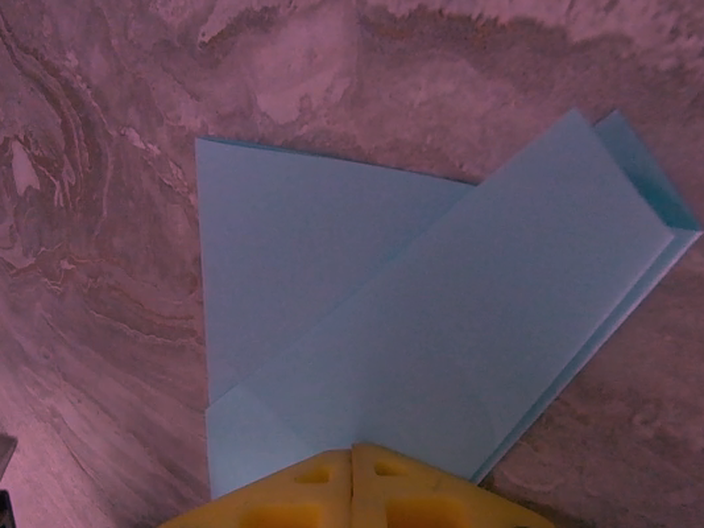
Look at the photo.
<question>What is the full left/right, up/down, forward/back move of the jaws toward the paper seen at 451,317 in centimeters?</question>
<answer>right 1.4 centimetres / up 3.5 centimetres / back 0.5 centimetres</answer>
